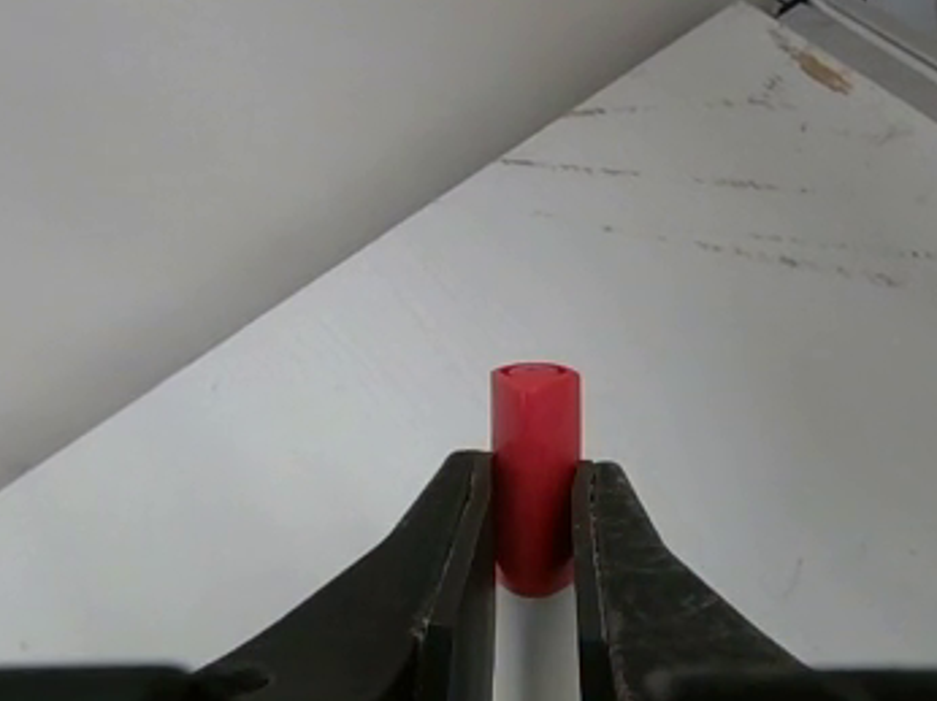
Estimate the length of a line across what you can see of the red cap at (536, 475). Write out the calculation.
Actual size ~ 3.1 cm
Edges: (536, 364), (536, 596)
Size in the image = 596 - 364 = 232 px
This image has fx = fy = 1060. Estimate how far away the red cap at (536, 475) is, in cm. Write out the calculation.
Distance = focal length * actual size / size in the image = 1060 * 3.1 / 232 = 14.2 cm
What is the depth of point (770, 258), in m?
0.373
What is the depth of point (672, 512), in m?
0.325
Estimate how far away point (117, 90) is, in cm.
33.2
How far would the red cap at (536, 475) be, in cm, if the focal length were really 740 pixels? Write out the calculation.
Distance = focal length * actual size / size in the image = 740 * 3.1 / 232 = 9.9 cm
